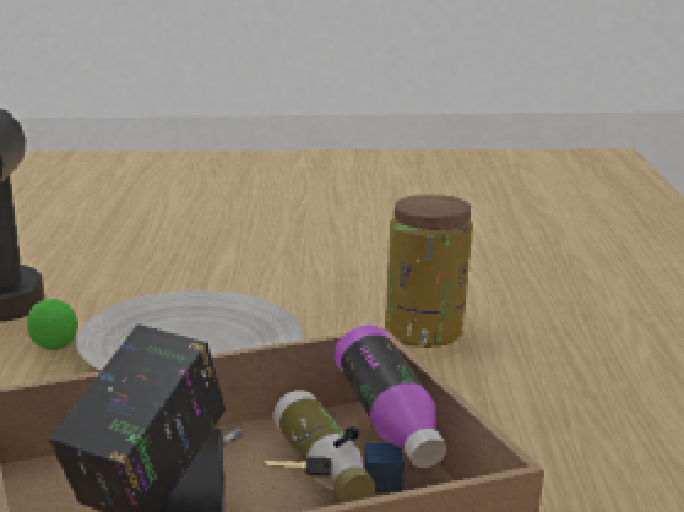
Can you tell how far the ball at (52, 324) is from the camera? Answer in cm. Leave out the unit. 101.3
Depth to the surface at (400, 226), please. Answer in cm. Leave out the unit. 104.7
I want to know how far the surface at (270, 378) is from the camera. Answer in cm. Leave out the unit. 90.5
Which one's further back, the bottle at (319, 444) or the surface at (346, 285)? surface at (346, 285)
